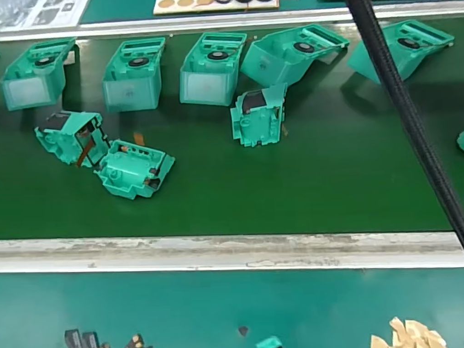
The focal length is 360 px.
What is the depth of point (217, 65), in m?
0.554
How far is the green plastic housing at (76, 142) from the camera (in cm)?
48.1
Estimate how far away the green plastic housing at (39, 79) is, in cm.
60.6
